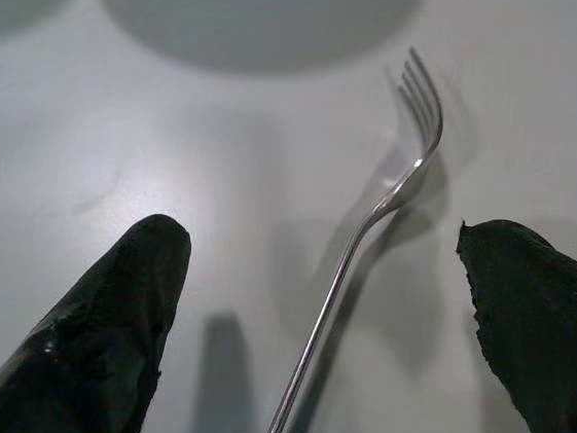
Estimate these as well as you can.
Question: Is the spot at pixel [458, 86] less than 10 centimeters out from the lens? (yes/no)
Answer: no

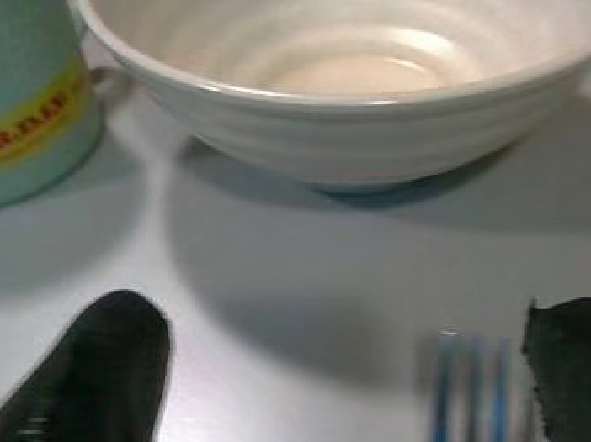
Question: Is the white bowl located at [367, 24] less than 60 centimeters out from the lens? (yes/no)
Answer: yes

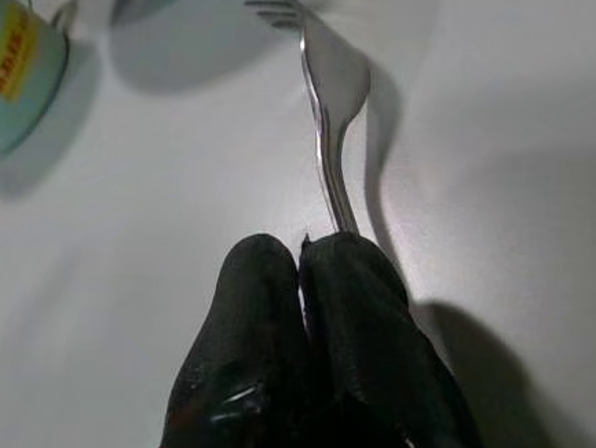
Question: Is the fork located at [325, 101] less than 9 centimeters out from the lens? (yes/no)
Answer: no

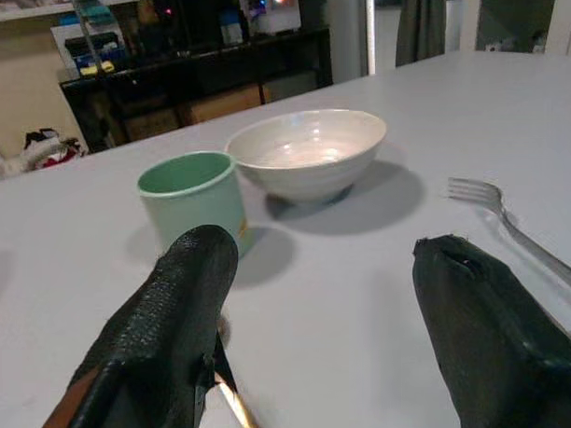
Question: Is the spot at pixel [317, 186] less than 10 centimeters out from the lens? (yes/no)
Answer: no

